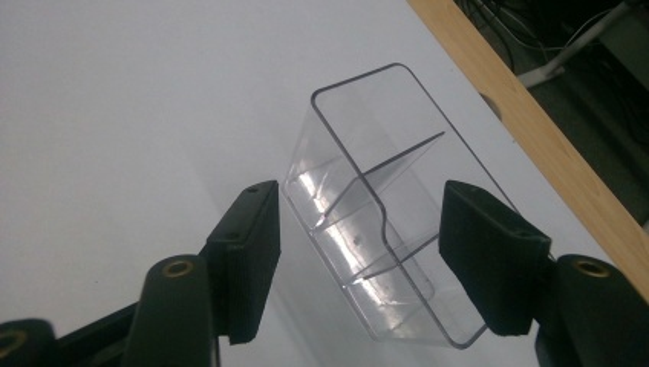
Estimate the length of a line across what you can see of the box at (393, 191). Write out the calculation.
Physical size: about 12.6 cm
Endpoints: (328, 86), (481, 334)
Size in the image = sqrt((481 - 328)^2 + (334 - 86)^2) = 291 px
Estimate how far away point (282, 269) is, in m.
0.216
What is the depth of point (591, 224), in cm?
32.5
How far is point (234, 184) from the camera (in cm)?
23.0
